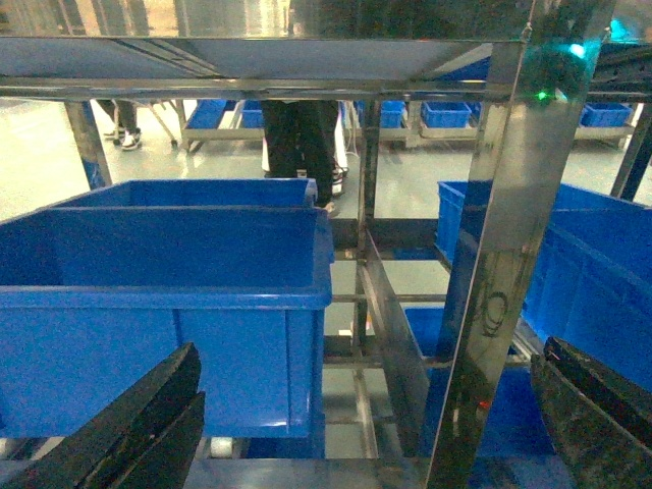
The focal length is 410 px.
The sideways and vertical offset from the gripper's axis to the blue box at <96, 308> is 8 inches to the left and 6 inches down.
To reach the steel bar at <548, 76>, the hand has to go right.
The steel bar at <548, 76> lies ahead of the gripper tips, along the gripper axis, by 5 inches.
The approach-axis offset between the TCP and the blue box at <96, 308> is 8 inches.
